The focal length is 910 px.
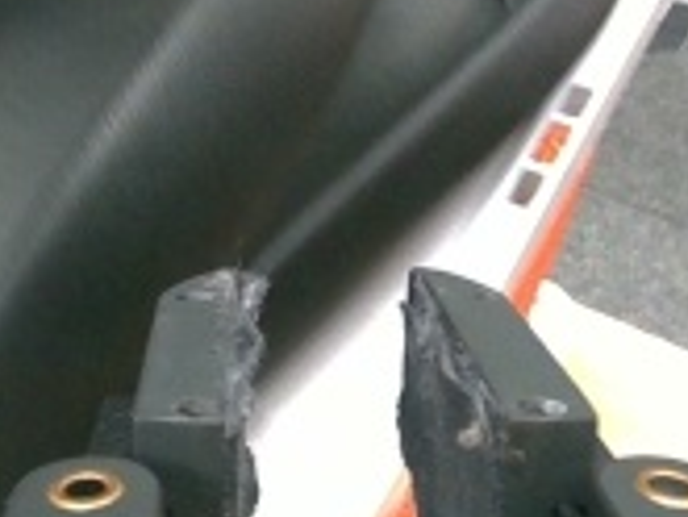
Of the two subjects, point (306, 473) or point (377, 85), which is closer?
point (306, 473)

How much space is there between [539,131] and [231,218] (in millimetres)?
70

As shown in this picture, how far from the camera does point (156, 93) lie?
0.135 m

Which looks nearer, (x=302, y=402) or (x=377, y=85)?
(x=302, y=402)

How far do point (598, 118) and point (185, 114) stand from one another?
0.089 m

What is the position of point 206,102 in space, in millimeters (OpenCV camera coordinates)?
(-21, -24, 139)

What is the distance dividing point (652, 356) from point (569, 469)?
28.9 cm

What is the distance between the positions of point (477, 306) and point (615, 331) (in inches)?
10.94

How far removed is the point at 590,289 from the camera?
1.179 m

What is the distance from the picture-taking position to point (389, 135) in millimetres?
163

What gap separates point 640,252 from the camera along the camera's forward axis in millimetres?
1217

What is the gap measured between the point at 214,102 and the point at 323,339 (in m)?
0.042

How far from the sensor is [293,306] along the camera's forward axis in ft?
0.485

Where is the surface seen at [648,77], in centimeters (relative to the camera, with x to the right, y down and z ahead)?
(45.8, -27.5, 144.6)

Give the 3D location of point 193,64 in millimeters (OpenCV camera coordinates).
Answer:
(-23, -30, 139)

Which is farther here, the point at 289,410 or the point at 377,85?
the point at 377,85

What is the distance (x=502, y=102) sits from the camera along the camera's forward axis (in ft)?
0.579

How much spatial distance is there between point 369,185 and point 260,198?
2.1 centimetres

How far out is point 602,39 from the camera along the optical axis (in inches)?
7.77

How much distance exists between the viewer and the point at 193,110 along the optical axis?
13.8 cm

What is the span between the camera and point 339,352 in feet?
0.486
